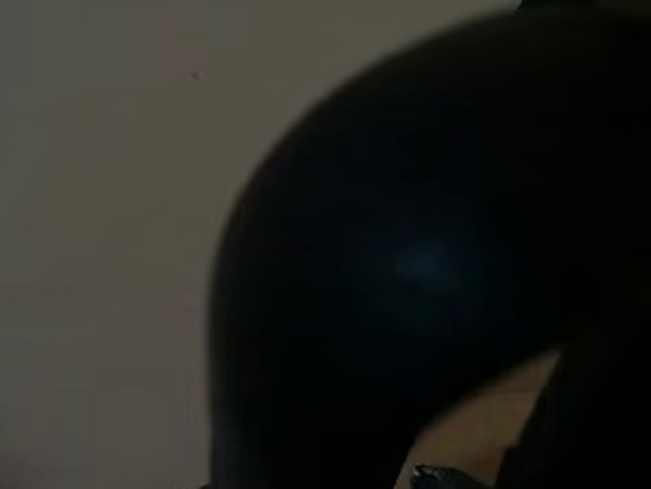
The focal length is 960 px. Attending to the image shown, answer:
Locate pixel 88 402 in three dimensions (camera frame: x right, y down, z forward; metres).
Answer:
(-0.139, 0.093, 0.541)

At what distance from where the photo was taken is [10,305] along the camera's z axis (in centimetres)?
47.3

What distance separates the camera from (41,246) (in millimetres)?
451

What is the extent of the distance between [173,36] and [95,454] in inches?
11.74

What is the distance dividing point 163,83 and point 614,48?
371 mm

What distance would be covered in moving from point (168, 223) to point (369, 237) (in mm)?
424

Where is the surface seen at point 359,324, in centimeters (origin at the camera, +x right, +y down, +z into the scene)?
(0.2, 0.4, 4.4)

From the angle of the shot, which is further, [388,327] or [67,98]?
[67,98]

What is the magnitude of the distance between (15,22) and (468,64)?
0.356 metres

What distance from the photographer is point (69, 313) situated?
0.486m

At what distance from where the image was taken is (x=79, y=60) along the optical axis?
38.9 cm

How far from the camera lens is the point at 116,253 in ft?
1.530

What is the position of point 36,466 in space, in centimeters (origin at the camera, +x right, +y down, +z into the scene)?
(-18.3, 14.0, 57.6)

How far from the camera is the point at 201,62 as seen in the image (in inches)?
15.92

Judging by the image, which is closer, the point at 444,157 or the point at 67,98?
the point at 444,157

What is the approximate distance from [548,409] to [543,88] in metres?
0.018

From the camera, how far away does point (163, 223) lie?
459 mm

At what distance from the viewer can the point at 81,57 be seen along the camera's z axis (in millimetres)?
389

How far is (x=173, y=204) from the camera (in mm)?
453

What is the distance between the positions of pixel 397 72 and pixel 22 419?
1.742 ft

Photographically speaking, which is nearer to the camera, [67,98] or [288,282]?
[288,282]
